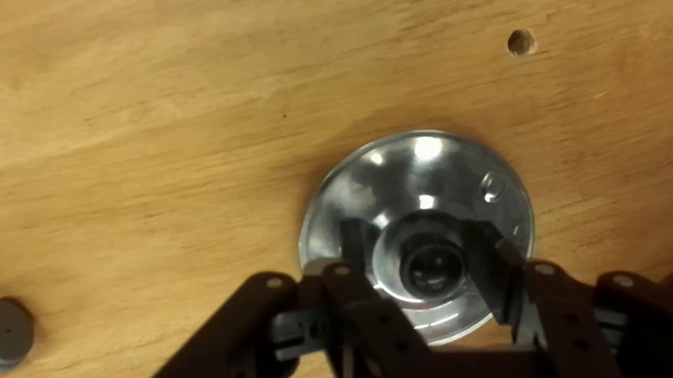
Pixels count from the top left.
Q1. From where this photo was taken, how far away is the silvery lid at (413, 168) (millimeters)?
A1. 165 millimeters

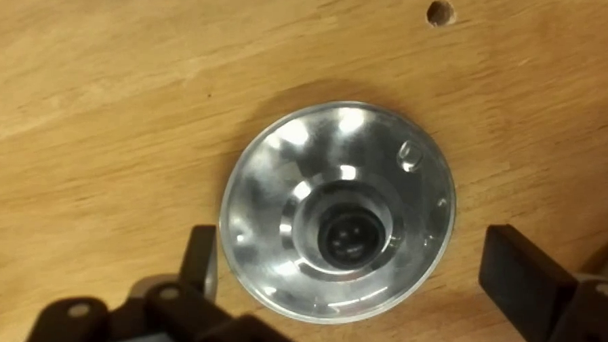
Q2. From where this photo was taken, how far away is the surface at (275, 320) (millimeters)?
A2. 220 millimeters

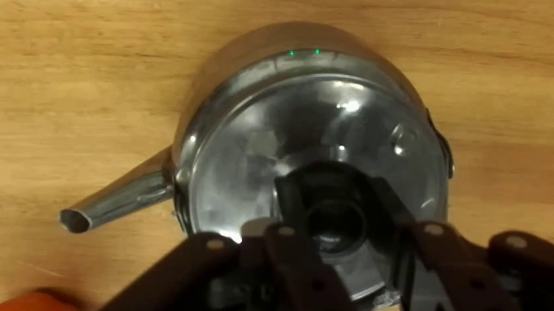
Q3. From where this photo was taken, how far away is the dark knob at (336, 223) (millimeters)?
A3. 159 millimeters

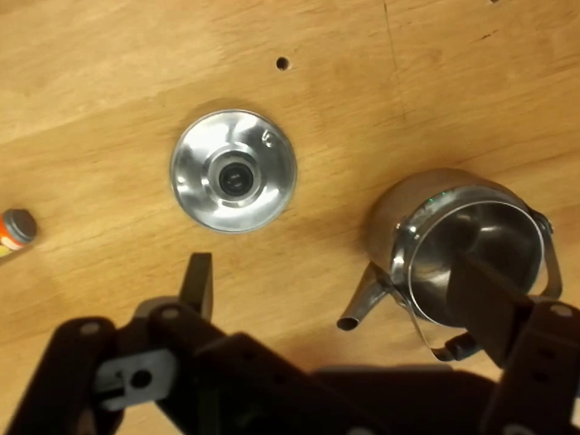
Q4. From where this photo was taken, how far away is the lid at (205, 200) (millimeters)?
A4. 330 millimeters

